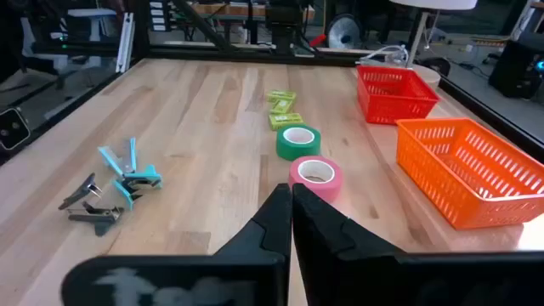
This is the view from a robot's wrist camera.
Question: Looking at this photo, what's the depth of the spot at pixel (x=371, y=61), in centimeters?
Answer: Roughly 69.4 cm from the viewpoint.

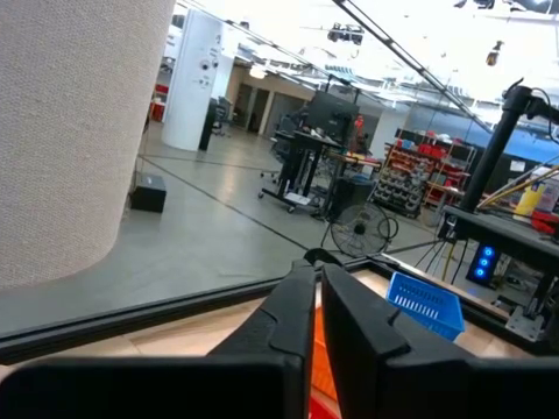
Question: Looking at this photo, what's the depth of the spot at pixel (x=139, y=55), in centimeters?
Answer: Roughly 15.9 cm from the viewpoint.

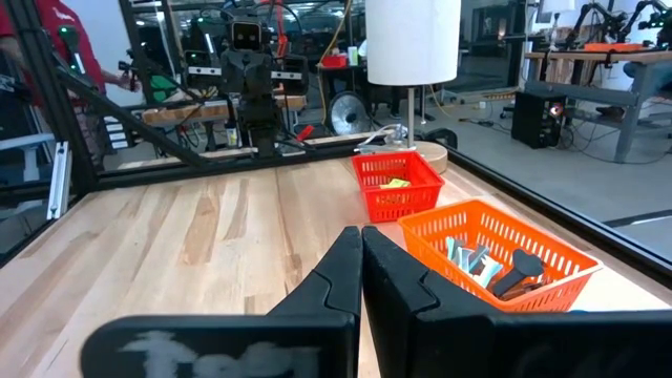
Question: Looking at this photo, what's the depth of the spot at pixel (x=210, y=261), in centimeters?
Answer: Roughly 43.0 cm from the viewpoint.

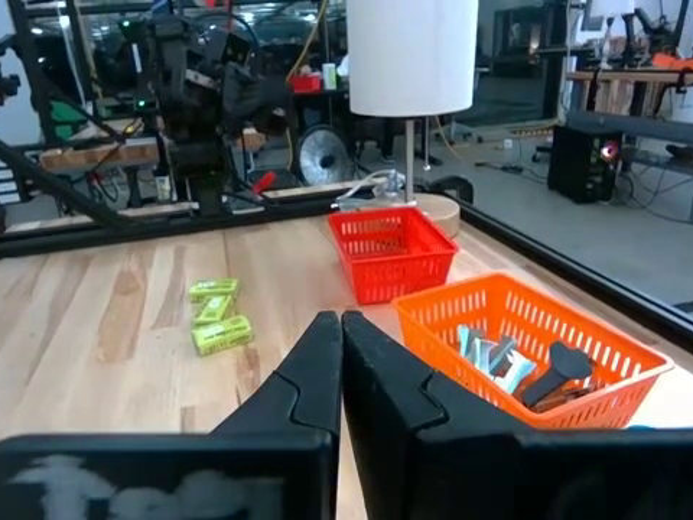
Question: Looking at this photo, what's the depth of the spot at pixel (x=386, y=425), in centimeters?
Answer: Roughly 7.3 cm from the viewpoint.

